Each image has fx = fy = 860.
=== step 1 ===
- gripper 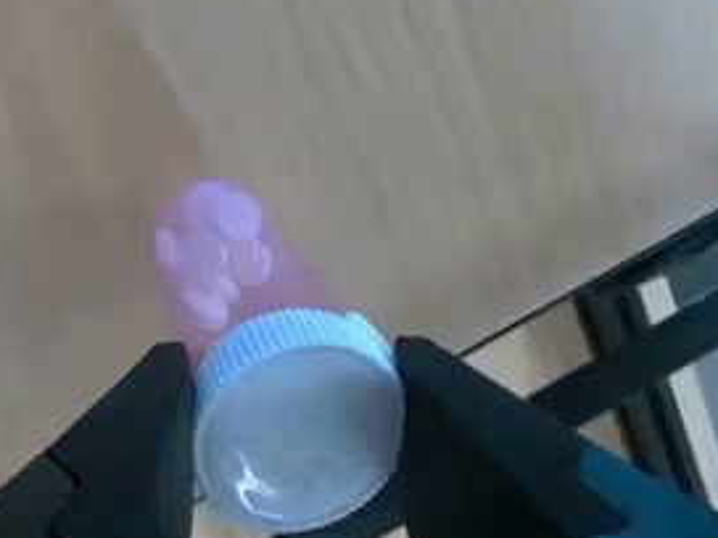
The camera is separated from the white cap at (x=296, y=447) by 0.098 meters.
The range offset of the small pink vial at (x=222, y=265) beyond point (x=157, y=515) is 0.089 meters.
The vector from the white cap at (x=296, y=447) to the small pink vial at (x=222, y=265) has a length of 0.066 meters.
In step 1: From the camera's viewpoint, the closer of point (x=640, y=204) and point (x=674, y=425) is point (x=640, y=204).
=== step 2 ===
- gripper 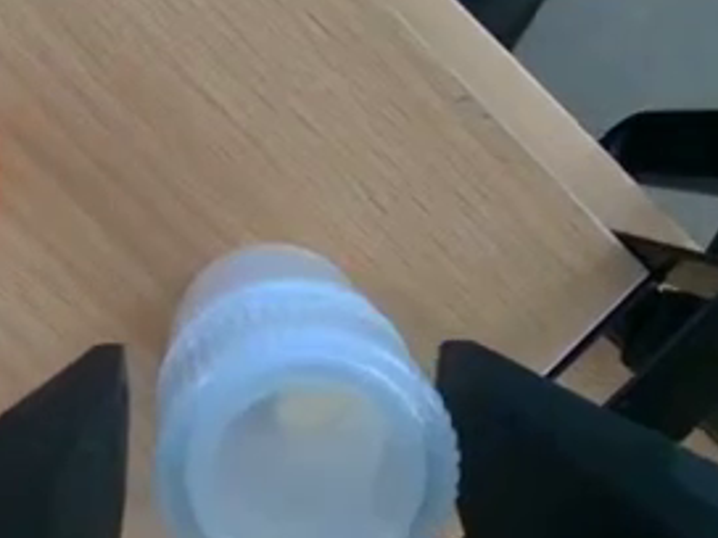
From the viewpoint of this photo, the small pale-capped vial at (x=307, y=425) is 0.092 meters away.
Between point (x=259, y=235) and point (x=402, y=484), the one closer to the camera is point (x=402, y=484).
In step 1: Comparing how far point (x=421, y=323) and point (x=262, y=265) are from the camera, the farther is point (x=421, y=323).
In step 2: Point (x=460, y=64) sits 0.149 meters from the camera.
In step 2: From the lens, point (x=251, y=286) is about 0.113 meters away.
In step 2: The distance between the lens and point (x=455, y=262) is 0.150 meters.
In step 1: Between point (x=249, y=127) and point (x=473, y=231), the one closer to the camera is point (x=249, y=127).
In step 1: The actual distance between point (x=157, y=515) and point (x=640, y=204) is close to 0.152 meters.
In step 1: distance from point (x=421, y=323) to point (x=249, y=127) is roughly 0.057 meters
